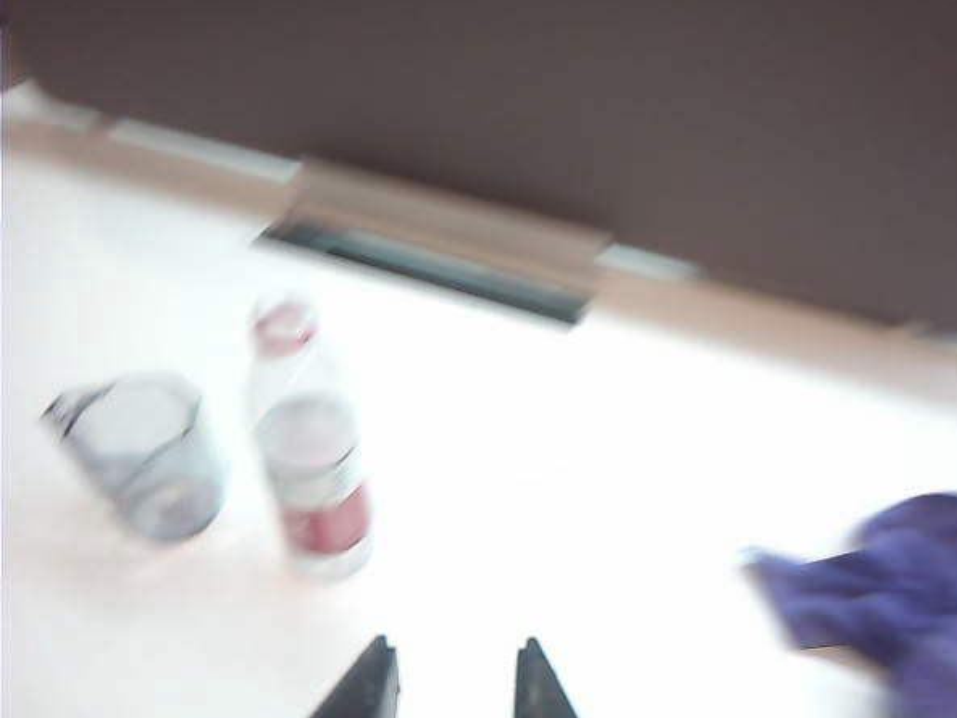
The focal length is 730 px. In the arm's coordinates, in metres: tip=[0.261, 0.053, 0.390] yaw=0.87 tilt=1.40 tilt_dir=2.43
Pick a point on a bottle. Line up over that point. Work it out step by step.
Bottle: at (302, 413)
Going straight down, the gripper lands: below the picture
Offset right in the picture ≈ -0.103 m
Offset up in the picture ≈ 0.243 m
Picture right, in the arm's axes = (cos(yaw), sin(yaw)) = (cos(0.87), sin(0.87)) = (0.645, 0.764)
Picture up, in the arm's axes = (-sin(yaw), cos(yaw)) = (-0.764, 0.645)
Move = offset right · picture right + offset up · picture up = -0.103 · (0.645, 0.764) + 0.243 · (-0.764, 0.645) = (-0.252, 0.078) m
Goal = tip + move = (0.261, 0.053) + (-0.252, 0.078) = (0.009, 0.131) m
Length of the move = √((-0.252)² + 0.078²) = 0.264 m
Lined up before the move (within 0.02 m)? 0.264 ≥ 0.02, so no
